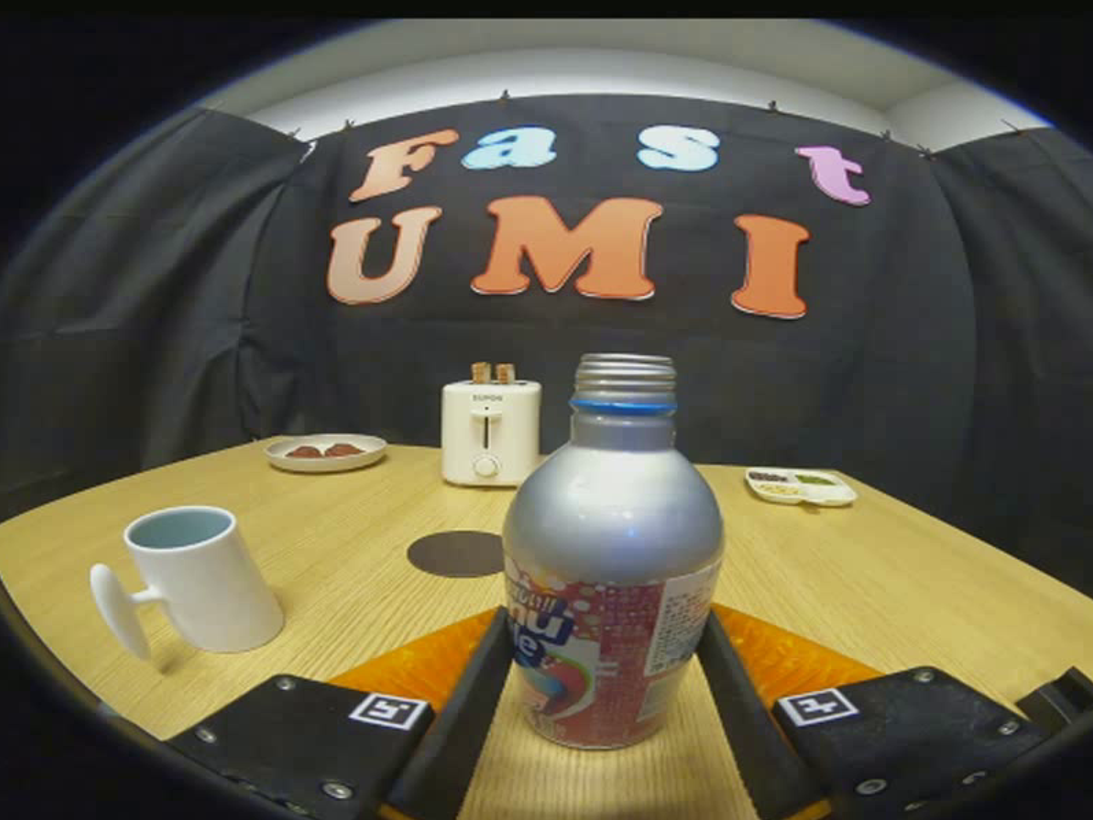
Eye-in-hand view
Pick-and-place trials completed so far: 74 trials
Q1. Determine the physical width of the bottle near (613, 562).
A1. 6.2 cm

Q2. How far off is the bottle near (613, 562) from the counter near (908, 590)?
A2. 36.1 cm

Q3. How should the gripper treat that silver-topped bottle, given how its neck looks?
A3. Keep it upright and move it gently, since it has no cap on and anything inside could spill.

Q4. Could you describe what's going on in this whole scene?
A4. A gripper with orange and black fingers is positioned around a silver and red bottle on a light wooden table. Around it are a white mug, a dark round mat, a plate of brown food, a toaster and a divided dish of food. Behind the table hangs a black curtain with colorful letters spelling Fast UMI.

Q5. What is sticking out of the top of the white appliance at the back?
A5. Two slices of toast

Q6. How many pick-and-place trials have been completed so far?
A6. So far, 74 trials have been completed.

